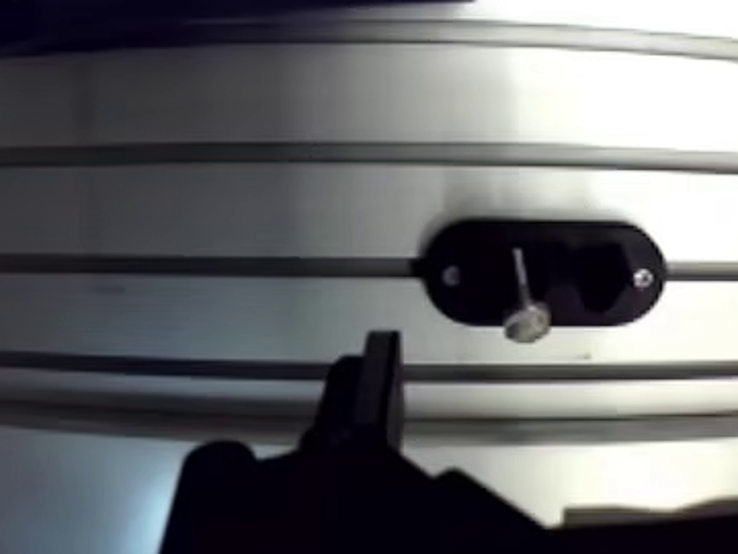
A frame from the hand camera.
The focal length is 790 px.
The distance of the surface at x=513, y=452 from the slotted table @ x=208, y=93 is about 20.7 cm.
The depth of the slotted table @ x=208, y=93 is 31.5 cm.
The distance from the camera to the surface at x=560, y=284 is 31.3 cm.
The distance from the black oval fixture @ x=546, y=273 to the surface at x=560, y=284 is 0.7 cm.
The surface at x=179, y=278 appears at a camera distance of 34.4 cm.
